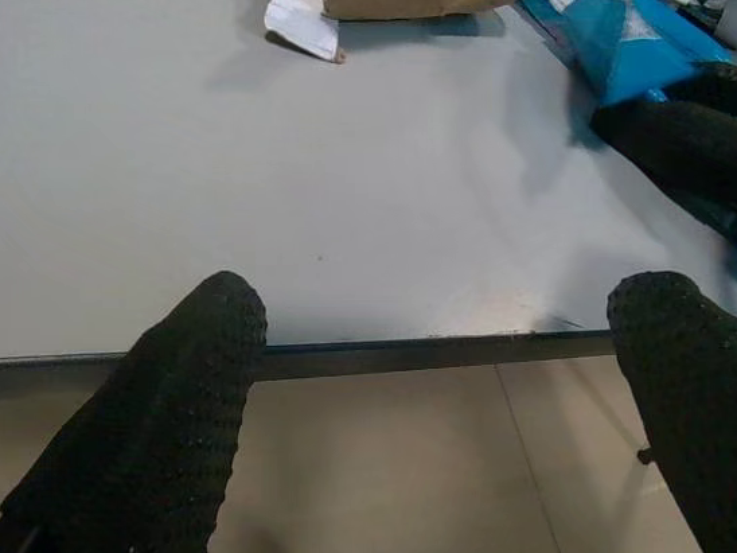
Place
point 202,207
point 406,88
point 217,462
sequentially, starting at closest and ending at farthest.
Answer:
point 217,462
point 202,207
point 406,88

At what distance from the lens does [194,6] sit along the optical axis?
0.15 meters

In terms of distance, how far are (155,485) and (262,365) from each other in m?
0.05

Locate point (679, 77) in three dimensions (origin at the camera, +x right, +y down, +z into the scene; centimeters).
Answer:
(11.2, -7.1, 18.7)

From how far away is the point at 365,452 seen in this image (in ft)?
2.78

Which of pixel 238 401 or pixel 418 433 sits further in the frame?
pixel 418 433

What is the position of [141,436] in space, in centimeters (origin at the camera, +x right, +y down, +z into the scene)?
(-2.5, 1.8, 6.2)

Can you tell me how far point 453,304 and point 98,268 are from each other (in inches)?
2.96

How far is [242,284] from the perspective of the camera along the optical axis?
0.10 metres

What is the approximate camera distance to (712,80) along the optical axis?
0.19 meters

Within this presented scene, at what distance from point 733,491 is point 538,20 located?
0.691ft

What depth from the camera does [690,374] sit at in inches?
2.89

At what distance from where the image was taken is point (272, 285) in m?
0.11

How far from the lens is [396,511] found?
32.18 inches

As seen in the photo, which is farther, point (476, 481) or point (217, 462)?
point (476, 481)

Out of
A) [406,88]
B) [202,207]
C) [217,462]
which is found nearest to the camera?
[217,462]

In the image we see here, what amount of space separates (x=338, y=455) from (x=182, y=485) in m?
0.81

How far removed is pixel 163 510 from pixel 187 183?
7.5cm

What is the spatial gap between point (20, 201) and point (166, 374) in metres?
0.06

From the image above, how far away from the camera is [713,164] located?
172 millimetres

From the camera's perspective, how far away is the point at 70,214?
108mm

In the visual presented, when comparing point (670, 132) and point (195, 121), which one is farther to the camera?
point (670, 132)

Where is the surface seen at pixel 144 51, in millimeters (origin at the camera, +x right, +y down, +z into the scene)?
(-56, -56, 135)
